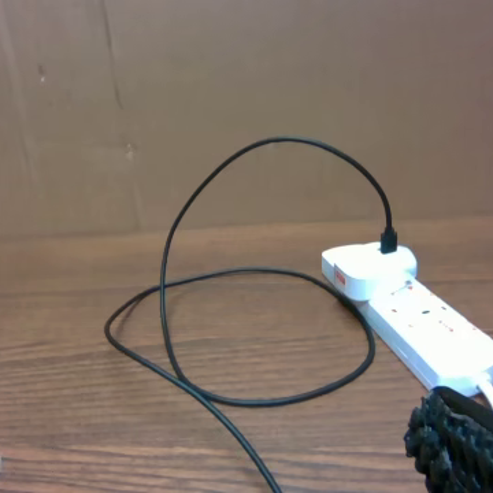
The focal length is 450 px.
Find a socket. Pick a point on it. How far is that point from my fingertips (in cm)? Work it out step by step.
Where the fingertips would meet: at (207, 408), depth: about 9.5 cm
Socket: at (418, 318), depth: about 35.9 cm
Ahead = object depth - fingertip depth = 35.9 - 9.5 = 26.4 cm
Right of the fingertips: about 17.1 cm
Down from the fingertips: about 2.5 cm
Straight-line distance = sqrt(ahead^2 + right^2 + down^2) = sqrt(26.4^2 + 17.1^2 + 2.5^2) = 31.6 cm
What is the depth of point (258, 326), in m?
0.414
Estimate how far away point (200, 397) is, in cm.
31.3
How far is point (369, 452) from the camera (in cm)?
28.4
